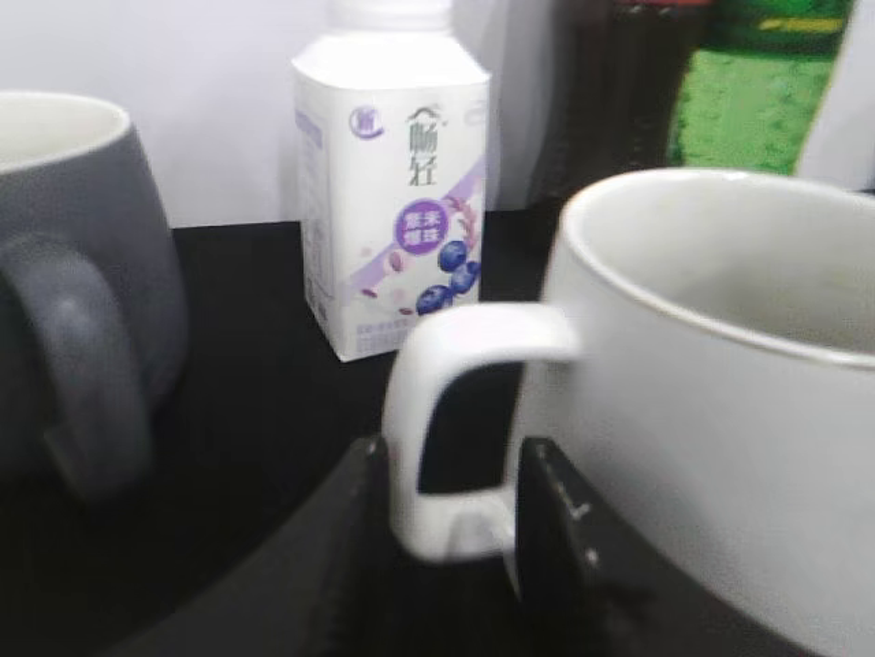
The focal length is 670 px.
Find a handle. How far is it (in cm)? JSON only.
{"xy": [101, 445], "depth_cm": 13.7}
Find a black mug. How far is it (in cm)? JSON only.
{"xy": [92, 301], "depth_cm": 13.6}
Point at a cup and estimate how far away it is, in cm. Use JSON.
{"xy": [697, 341], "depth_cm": 9.7}
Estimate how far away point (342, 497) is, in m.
0.088
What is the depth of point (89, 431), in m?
0.135
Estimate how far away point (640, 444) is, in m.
0.109
